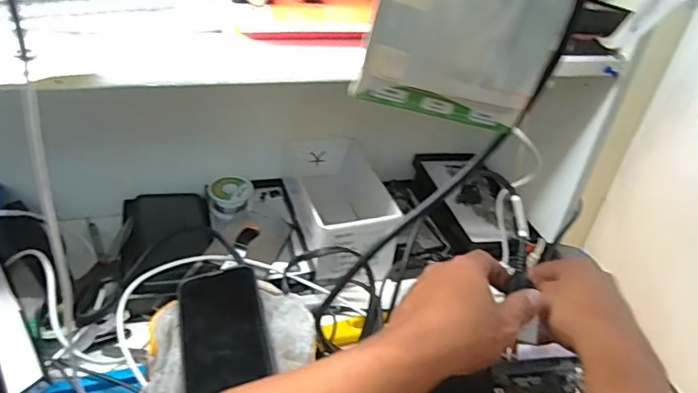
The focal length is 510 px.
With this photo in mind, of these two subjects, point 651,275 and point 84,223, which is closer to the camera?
point 84,223

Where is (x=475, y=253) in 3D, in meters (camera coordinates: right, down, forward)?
(0.107, 0.048, 0.441)

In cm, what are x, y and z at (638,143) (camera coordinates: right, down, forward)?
(75.6, -13.9, 136.2)

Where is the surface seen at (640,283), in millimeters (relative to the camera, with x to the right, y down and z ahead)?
(819, 244, 1470)

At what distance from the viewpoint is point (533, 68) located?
10.72 inches

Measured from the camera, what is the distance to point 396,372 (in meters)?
0.319

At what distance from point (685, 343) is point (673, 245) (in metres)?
0.265

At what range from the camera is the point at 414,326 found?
348 millimetres

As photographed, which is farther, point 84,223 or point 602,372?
point 84,223

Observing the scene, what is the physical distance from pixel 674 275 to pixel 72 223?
145.6 cm

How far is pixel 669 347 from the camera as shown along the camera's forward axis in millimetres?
1435

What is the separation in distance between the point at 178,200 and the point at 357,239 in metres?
0.241

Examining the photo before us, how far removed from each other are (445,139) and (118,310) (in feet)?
1.786

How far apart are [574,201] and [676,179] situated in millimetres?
941

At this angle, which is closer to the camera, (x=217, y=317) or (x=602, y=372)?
(x=602, y=372)

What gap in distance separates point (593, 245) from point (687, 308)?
0.891ft

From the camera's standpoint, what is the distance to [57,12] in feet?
1.361

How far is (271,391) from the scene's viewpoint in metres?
0.290

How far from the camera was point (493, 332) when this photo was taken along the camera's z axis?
1.201 feet

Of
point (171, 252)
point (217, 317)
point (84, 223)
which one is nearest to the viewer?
point (217, 317)

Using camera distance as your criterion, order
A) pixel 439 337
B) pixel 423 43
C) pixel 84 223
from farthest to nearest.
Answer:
1. pixel 84 223
2. pixel 439 337
3. pixel 423 43

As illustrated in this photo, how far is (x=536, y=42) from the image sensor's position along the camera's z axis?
264mm

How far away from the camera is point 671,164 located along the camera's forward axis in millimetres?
1335
